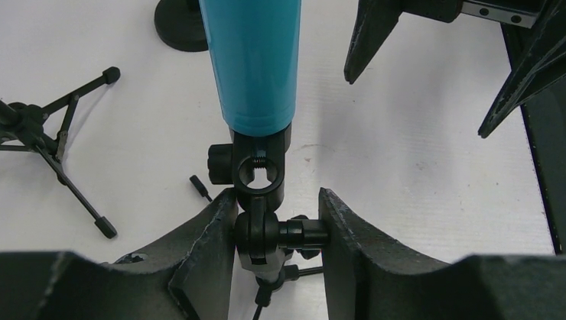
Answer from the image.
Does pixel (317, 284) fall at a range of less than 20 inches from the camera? yes
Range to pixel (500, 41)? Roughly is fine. 16 inches
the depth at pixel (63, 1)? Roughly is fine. 17 inches
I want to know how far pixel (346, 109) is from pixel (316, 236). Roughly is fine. 10 inches
